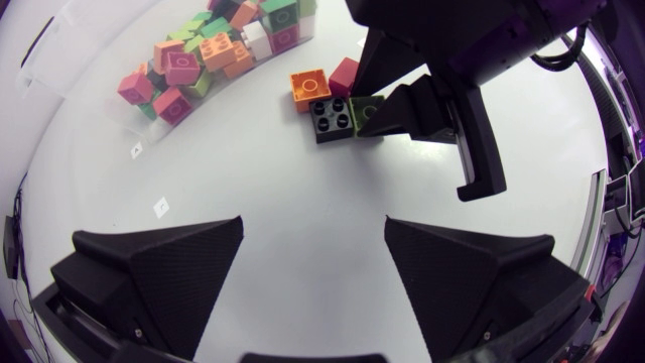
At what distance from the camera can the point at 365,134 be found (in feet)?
0.54

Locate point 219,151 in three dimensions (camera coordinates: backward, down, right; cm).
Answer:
(-20.2, -1.2, -8.8)

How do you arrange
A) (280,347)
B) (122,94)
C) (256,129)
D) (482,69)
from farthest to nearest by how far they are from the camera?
(256,129)
(280,347)
(122,94)
(482,69)

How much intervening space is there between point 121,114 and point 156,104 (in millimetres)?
35

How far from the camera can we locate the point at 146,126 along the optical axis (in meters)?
0.17

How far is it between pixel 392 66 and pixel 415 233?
0.12 metres

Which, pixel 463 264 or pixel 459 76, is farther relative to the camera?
pixel 459 76

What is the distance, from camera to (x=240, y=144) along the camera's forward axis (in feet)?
0.66

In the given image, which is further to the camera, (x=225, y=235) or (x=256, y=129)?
(x=256, y=129)

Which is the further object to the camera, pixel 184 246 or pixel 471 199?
pixel 471 199

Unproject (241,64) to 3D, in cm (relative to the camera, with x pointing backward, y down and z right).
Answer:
(-20.5, -10.0, -7.1)

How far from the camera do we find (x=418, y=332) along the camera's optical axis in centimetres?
14.2

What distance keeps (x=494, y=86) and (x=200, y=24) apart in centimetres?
32.7

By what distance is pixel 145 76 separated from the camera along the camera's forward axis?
129 millimetres

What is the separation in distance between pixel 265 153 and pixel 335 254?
104 mm

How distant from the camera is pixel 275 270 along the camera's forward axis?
16.7 centimetres

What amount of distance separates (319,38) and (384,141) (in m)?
0.15

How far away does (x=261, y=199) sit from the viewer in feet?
0.61

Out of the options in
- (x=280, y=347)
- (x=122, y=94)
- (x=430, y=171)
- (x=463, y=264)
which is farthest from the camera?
(x=430, y=171)

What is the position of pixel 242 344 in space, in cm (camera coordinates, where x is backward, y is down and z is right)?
(-14.6, 15.6, -6.1)

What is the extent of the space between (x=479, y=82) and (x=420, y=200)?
0.379 feet

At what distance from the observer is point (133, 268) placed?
1.43 inches

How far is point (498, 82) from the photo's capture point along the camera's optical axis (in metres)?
0.21
